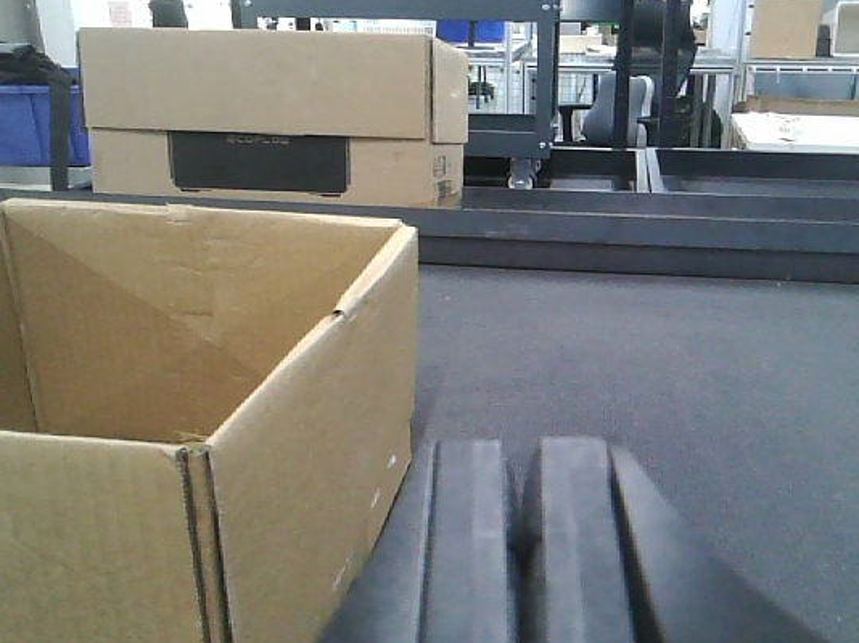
### how far is it the blue bin near (x=23, y=106) to the box near (x=248, y=114)
A) 2.6 feet
B) 1.5 feet
C) 0.9 feet
A

